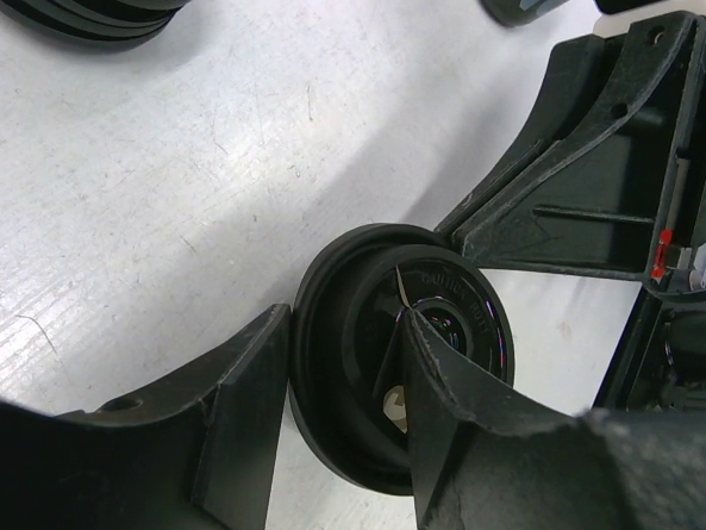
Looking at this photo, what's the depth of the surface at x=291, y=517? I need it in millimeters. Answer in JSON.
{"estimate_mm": 221}
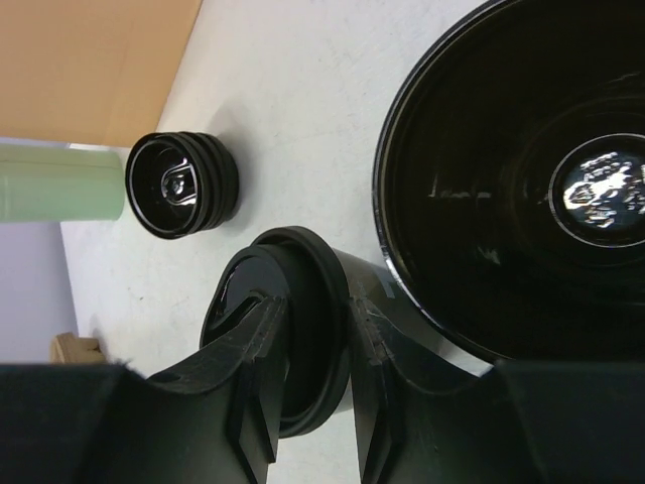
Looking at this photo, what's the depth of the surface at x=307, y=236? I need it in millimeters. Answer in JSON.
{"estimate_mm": 155}
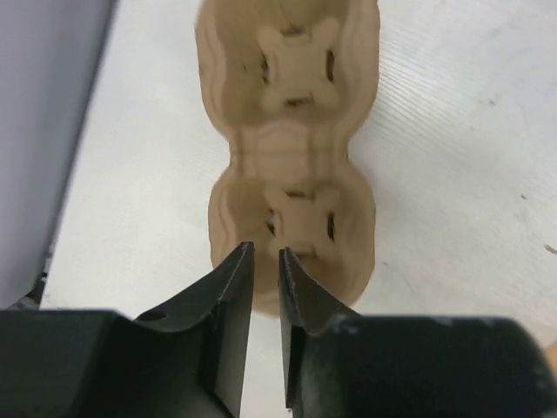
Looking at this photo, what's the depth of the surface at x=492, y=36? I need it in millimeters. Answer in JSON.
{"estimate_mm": 229}
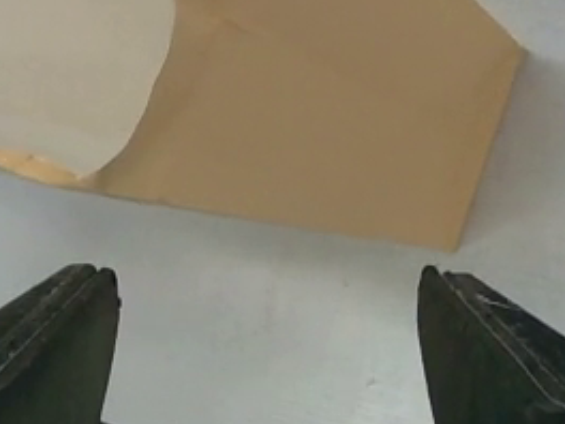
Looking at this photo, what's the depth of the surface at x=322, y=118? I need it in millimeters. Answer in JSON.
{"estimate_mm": 277}
